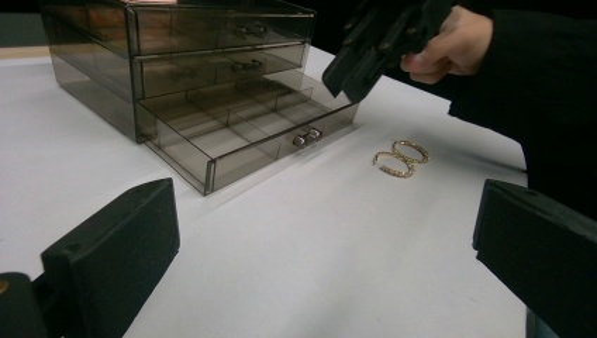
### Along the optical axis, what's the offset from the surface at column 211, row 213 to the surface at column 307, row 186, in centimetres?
4.8

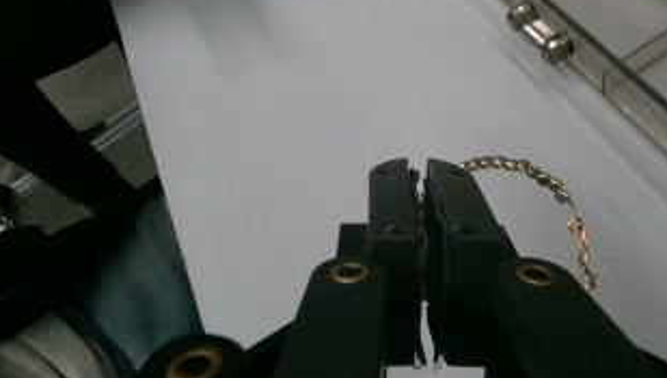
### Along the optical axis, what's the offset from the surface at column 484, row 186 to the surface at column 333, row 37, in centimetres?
7.2

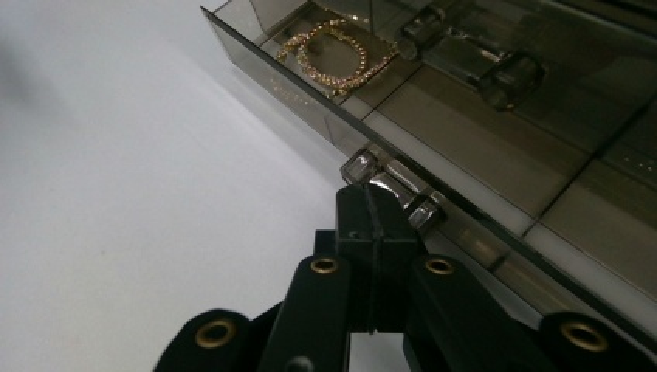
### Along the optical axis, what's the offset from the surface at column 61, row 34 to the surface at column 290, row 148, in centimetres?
-8.1

